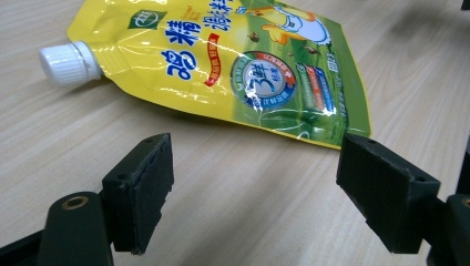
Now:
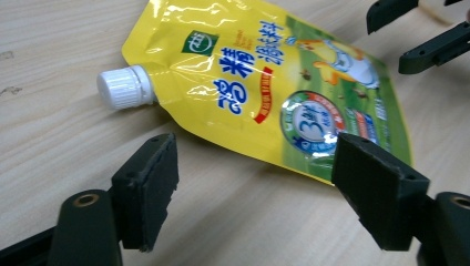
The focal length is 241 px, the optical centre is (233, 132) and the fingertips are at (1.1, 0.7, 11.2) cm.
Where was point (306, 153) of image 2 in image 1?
[258, 108]
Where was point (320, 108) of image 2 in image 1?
[269, 65]
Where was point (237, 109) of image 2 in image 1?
[187, 75]
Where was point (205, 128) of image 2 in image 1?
[153, 93]
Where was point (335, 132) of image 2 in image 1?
[286, 86]
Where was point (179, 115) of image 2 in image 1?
[125, 84]
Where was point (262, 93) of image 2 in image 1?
[211, 58]
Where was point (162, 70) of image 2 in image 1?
[107, 45]
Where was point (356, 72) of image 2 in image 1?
[307, 31]
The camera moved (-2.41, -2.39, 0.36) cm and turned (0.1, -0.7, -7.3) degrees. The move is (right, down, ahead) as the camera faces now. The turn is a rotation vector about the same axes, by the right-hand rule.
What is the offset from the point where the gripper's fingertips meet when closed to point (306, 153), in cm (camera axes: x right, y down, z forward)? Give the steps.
In image 1: (258, 108)
Lens distortion: small
Without the rotation = (258, 108) rotated by (-0.1, 0.7, 7.3) degrees = (264, 112)
Disparity in x = 264 − 306 = -42 px
Pixels from centre = 264 − 233 = 31 px
Depth = (focal length × move right − pixels from centre × move ahead) / disparity = (241 × (-2.41) − 31 × 0.36) / (-42) = (-580.81 − 11.16) / (-42) = -591.97 / (-42) = 14.1 cm
Right of the camera = (x − centre x) × depth / focal length = (306 − 233) × 14.1 / 241 = 4.3 cm
Down from the camera = (y − centre y) × depth / focal length = (153 − 132) × 14.1 / 241 = 1.2 cm
From the fingertips = (right, down, depth) − fingertips = (4.3, 1.2, 14.1) − (1.1, 0.7, 11.2) = (3.2, 0.5, 2.9) cm
Between the fingers? no
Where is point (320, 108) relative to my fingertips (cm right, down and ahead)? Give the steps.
In image 1: (269, 65)
Lens distortion: small
Without the rotation = (269, 65) rotated by (-0.1, 0.7, 7.3) degrees = (280, 71)
Disparity in x = 280 − 320 = -40 px
Pixels from centre = 280 − 233 = 47 px
Depth = (focal length × move right − pixels from centre × move ahead) / disparity = (241 × (-2.41) − 47 × 0.36) / (-40) = (-580.81 − 16.92) / (-40) = -597.73 / (-40) = 14.9 cm
Right of the camera = (x − centre x) × depth / focal length = (320 − 233) × 14.9 / 241 = 5.4 cm
Down from the camera = (y − centre y) × depth / focal length = (108 − 132) × 14.9 / 241 = -1.5 cm
From the fingertips = (right, down, depth) − fingertips = (5.4, -1.5, 14.9) − (1.1, 0.7, 11.2) = (4.3, -2.2, 3.7) cm
Between the fingers? no
